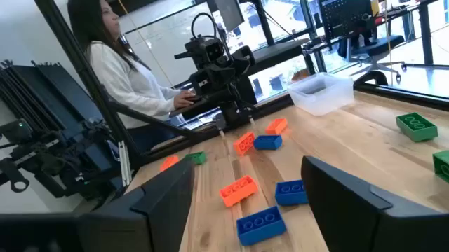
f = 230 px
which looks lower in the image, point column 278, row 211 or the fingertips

point column 278, row 211

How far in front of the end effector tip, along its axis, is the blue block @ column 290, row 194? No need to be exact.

7 in

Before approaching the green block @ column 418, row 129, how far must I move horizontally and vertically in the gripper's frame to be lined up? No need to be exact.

12 in to the right and 3 in down

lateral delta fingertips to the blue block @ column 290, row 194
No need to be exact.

3 in to the right

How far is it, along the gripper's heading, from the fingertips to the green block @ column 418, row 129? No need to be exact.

10 in

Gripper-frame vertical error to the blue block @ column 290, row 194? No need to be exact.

6 in down

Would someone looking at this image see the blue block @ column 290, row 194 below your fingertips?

yes

